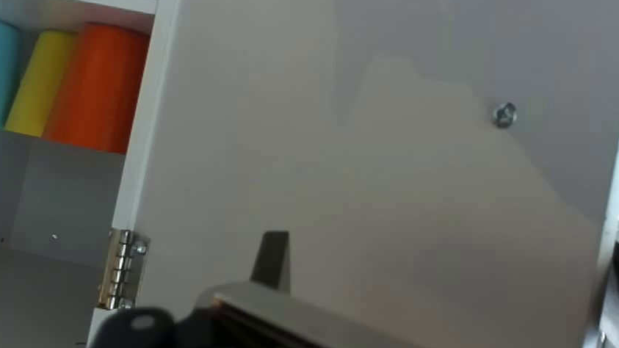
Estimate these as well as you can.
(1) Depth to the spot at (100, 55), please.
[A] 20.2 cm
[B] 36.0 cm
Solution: B
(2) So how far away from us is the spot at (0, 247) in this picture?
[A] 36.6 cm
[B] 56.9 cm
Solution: B
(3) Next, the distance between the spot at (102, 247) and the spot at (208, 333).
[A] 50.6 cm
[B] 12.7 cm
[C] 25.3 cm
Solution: A
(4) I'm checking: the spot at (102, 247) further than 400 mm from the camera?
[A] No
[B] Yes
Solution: B
